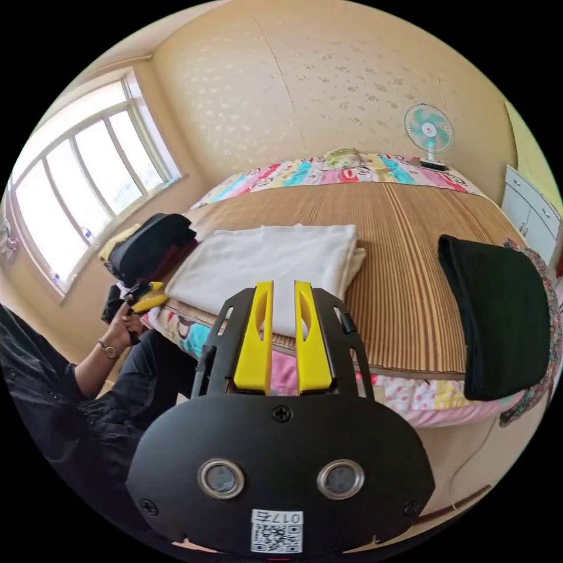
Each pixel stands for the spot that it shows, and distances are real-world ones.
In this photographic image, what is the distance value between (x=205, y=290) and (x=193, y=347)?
14.3cm

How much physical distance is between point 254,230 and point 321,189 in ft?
1.476

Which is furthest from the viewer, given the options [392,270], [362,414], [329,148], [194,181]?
[194,181]

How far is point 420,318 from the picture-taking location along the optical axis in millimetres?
235

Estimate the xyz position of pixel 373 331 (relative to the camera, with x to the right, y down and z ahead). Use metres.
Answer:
(0.158, 0.076, 0.252)

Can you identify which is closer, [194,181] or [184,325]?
[184,325]

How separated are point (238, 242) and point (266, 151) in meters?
1.442

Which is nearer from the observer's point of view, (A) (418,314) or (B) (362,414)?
(B) (362,414)

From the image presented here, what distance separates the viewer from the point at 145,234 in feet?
1.576

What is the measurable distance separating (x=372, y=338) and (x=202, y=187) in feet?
7.430

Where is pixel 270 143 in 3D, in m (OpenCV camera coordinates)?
(-0.111, -1.378, 1.231)

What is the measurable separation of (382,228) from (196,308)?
569 millimetres

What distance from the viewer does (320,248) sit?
37.2 centimetres

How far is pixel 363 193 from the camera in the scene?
583 millimetres

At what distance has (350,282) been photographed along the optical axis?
0.322 metres

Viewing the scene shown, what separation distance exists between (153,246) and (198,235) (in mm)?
253

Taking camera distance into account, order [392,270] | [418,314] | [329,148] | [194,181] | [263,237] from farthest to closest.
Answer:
[194,181] → [329,148] → [263,237] → [392,270] → [418,314]

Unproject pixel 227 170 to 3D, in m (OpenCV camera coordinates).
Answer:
(-0.629, -1.362, 1.582)

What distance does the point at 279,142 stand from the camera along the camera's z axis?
1200mm

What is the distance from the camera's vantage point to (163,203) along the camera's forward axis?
4.489 feet

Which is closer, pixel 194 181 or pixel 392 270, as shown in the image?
pixel 392 270

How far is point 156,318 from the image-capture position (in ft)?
1.413

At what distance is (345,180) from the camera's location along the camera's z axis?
0.758 metres
